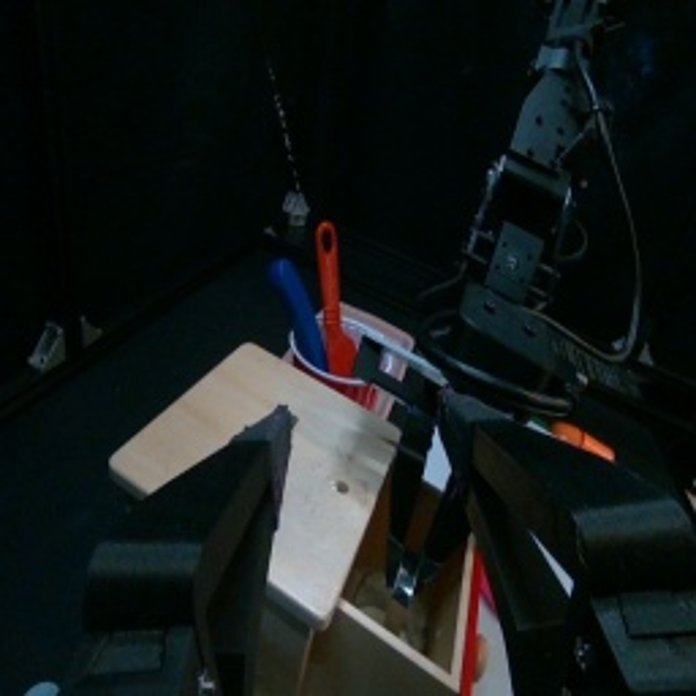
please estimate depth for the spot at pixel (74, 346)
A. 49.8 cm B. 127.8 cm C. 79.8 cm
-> A
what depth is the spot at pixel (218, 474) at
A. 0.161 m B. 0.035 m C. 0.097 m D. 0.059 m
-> C
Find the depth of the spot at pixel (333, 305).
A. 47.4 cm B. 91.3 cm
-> A
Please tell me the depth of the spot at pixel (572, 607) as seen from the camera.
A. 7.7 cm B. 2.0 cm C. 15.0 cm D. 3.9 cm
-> A
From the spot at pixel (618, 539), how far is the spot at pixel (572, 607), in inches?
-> 0.5 in
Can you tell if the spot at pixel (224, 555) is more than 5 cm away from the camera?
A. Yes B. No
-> A
